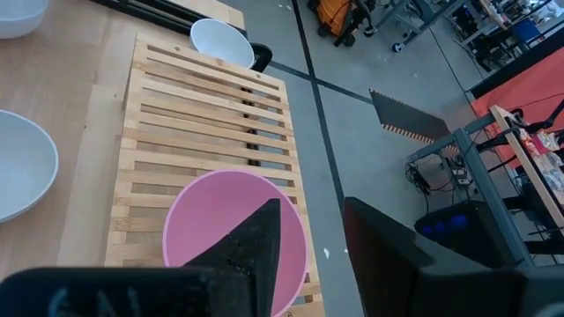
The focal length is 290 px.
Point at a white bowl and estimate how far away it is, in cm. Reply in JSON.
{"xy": [218, 40], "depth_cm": 68.2}
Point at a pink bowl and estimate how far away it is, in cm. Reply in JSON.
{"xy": [224, 196], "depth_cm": 30.5}
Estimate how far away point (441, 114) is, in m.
3.667
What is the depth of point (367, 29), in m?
3.446
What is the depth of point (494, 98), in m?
4.185
